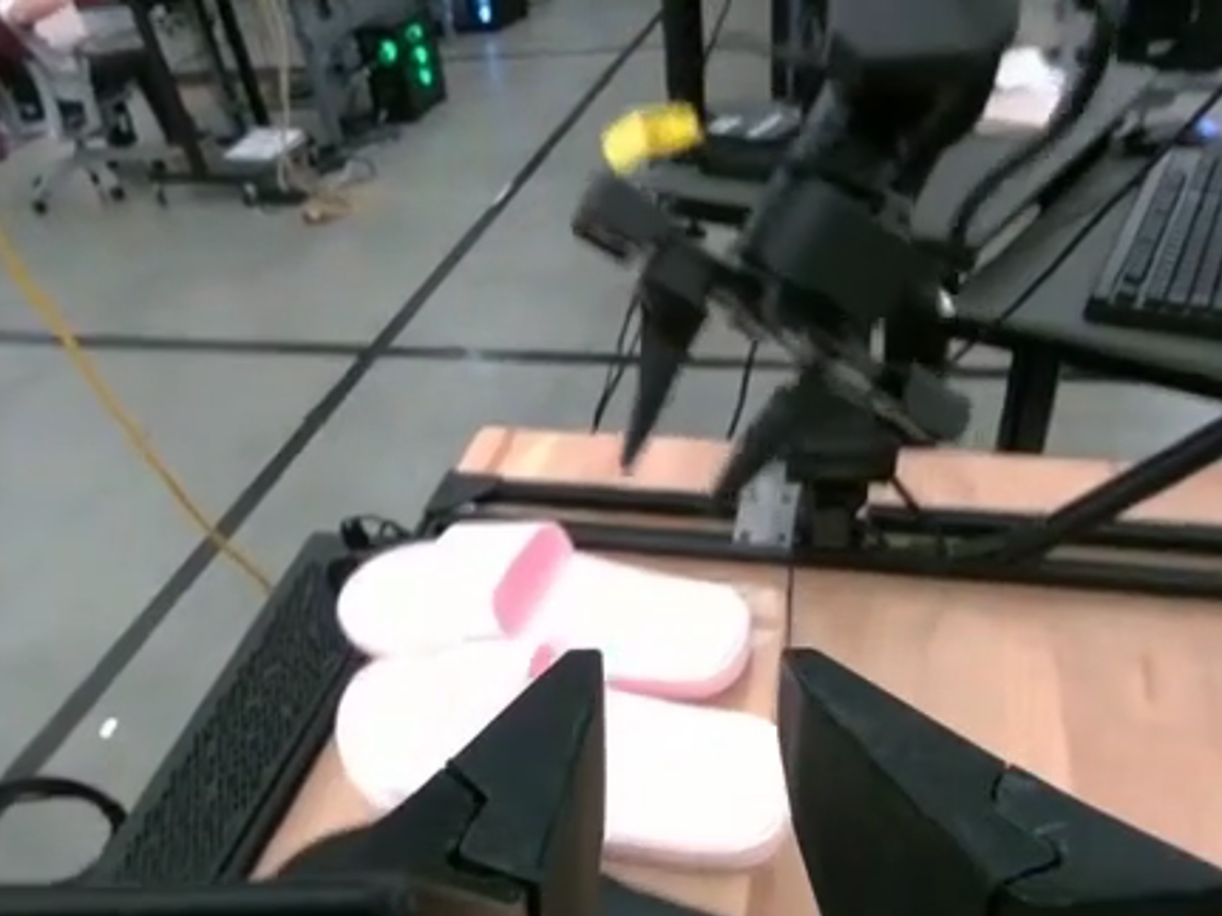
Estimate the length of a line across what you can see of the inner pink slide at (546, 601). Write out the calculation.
Actual span ≈ 24.6 cm
Edge pixels: (356, 575), (749, 629)
Apparent span = √((749 - 356)² + (629 - 575)²) = 397 px
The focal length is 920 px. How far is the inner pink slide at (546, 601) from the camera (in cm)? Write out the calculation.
Distance from the camera = focal length × actual span / apparent span = 920 × 24.6 / 397 = 57.0 cm
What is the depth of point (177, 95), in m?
3.851
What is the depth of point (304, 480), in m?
2.360
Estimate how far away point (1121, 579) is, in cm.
76.5
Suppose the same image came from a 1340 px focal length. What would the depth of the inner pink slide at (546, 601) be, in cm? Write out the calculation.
Distance from the camera = focal length × actual span / apparent span = 1340 × 24.6 / 397 = 83.0 cm
